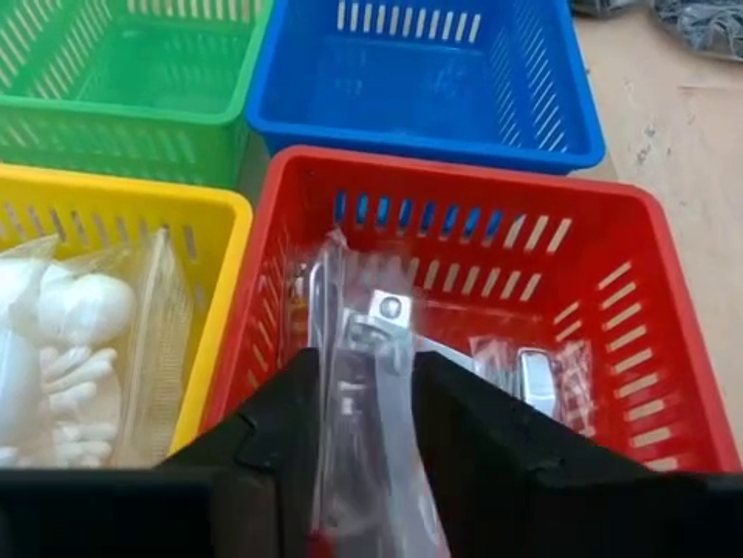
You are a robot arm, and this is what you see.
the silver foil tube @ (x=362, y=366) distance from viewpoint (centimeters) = 14.5
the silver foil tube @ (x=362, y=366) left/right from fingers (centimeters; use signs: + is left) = -0.3
